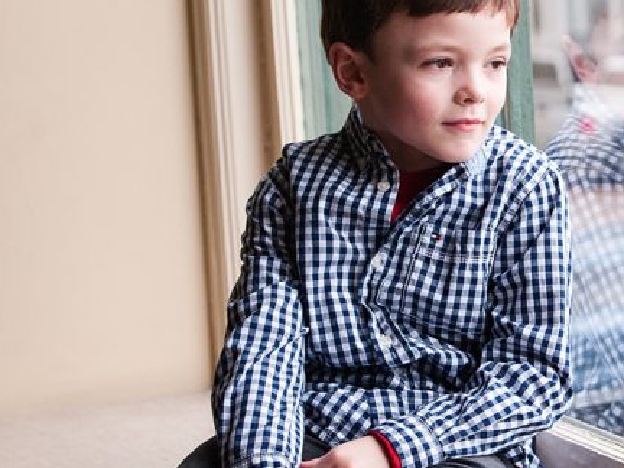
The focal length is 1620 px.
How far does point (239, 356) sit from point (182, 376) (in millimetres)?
808

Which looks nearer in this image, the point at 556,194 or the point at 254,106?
the point at 556,194

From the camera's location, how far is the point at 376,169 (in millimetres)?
1414

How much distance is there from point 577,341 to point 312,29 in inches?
24.5

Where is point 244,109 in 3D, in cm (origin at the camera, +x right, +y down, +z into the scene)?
(-8, -16, 208)

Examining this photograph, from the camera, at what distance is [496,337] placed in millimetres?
1367

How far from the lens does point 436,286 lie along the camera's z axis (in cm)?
137

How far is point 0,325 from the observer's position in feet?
6.89

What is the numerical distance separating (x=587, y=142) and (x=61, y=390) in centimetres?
91

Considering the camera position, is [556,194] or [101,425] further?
[101,425]

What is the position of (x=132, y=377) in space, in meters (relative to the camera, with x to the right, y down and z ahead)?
(-0.23, 0.19, 2.14)

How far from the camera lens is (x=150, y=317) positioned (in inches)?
84.5

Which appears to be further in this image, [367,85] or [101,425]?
[101,425]

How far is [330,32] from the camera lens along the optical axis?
1.39 m

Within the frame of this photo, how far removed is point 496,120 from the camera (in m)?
1.58

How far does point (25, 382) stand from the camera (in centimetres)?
211

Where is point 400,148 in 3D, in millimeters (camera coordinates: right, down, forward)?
(78, -75, 1419)

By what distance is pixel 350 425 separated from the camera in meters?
1.39

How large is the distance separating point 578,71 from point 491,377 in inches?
12.1

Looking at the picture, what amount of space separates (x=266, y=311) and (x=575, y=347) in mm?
327

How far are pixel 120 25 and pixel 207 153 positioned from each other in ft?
0.64
